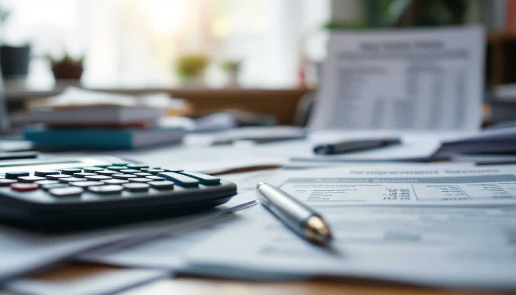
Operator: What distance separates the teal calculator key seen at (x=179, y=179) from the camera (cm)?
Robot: 51 centimeters.
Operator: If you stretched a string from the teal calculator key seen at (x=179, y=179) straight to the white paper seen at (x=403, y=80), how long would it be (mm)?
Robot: It comes to 692 millimeters.
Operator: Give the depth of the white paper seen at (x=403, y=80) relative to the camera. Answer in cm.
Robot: It's 114 centimeters away.
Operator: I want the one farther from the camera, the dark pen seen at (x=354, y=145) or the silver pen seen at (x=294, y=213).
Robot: Looks like the dark pen.
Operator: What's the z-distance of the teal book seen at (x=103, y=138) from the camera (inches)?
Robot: Somewhere near 35 inches.
